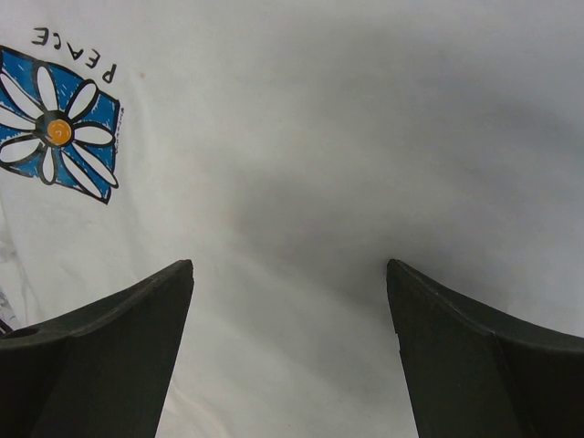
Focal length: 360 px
How far do you reckon the surface at [421, 344] is from the surface at [408, 421]?
That's roughly 8.4cm.

Please report the distance between the lens and the surface at [44, 230].
25.6cm or so.

Which sits further from the lens, the surface at [121, 127] or the surface at [408, 421]?
I think the surface at [121, 127].

Give me the range from the camera to the surface at [151, 413].
Estimated at 10.5cm.

Depth to the surface at [172, 330], please.
About 12.3cm from the camera.

Now find how far the surface at [192, 422] is from the surface at [121, 127].
roughly 19.7cm

How far does the surface at [421, 344] lie from the point of view of this shot?
Close to 10.9cm.

